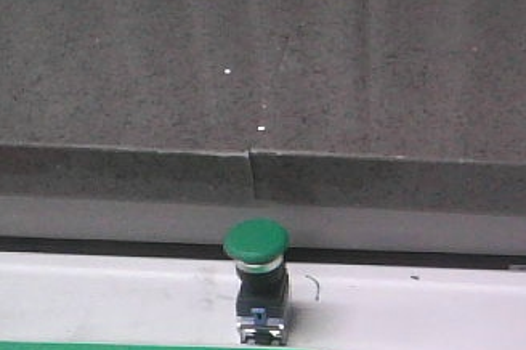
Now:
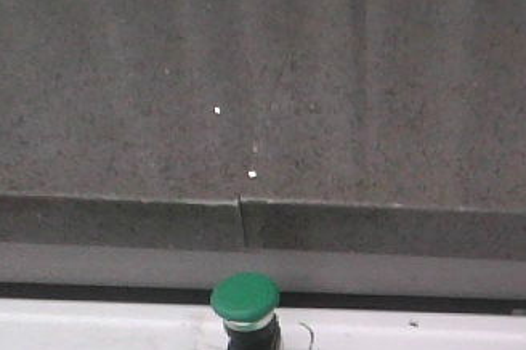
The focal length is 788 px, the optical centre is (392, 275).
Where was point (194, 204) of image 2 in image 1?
[207, 156]
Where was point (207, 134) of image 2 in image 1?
[218, 92]
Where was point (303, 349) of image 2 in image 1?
[310, 299]
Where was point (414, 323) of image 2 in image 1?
[416, 276]
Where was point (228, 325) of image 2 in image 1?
[239, 266]
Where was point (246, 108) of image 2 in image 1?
[254, 69]
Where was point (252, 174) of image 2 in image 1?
[261, 128]
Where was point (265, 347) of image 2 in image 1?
[274, 291]
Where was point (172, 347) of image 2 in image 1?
[185, 296]
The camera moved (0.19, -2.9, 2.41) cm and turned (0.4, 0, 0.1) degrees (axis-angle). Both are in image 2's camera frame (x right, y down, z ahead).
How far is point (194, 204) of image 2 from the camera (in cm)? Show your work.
Match in image 1: (207, 156)
Lens distortion: small
Corrected for the turn = (207, 156) rotated by (-0.4, 0, -0.1) degrees = (207, 162)
Disparity in y = 162 − 204 = -42 px
Pixels from centre = 162 − 275 = -113 px
Depth = (focal length × move down − pixels from centre × move ahead) ÷ disparity = (788 × (-2.9) − (-113) × 2.41) ÷ (-42) = (-2285.2 − (-272.33)) ÷ (-42) = -2012.87 ÷ (-42) = 47.9 cm
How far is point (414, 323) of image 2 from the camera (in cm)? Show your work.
Match in image 1: (416, 276)
Lens distortion: small
Corrected for the turn = (416, 276) rotated by (-0.4, 0, -0.1) degrees = (416, 281)
Disparity in y = 281 − 323 = -42 px
Pixels from centre = 281 − 275 = 6 px
Depth = (focal length × move down − pixels from centre × move ahead) ÷ disparity = (788 × (-2.9) − 6 × 2.41) ÷ (-42) = (-2285.2 − 14.46) ÷ (-42) = -2299.66 ÷ (-42) = 54.8 cm
